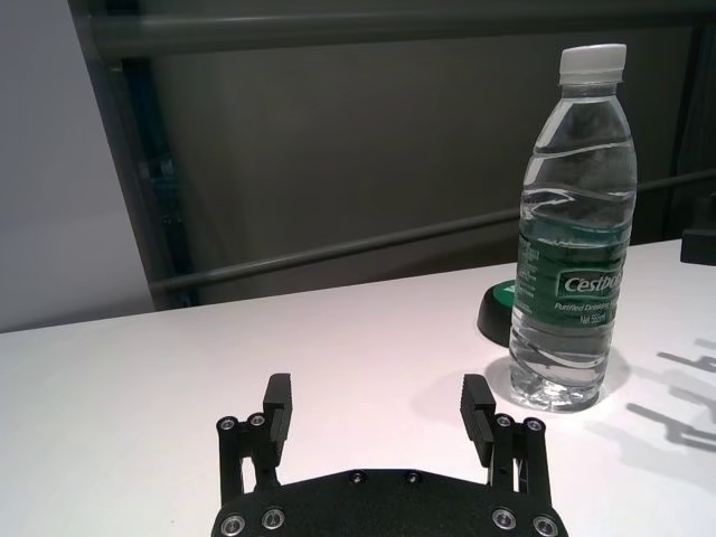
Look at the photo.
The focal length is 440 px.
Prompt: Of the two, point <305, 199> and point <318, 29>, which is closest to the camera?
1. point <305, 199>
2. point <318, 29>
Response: 2

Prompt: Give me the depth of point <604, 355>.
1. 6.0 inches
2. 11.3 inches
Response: 2

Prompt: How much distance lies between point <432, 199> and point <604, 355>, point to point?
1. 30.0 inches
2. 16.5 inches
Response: 1

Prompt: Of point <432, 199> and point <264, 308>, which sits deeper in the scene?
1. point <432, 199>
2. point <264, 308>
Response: 1

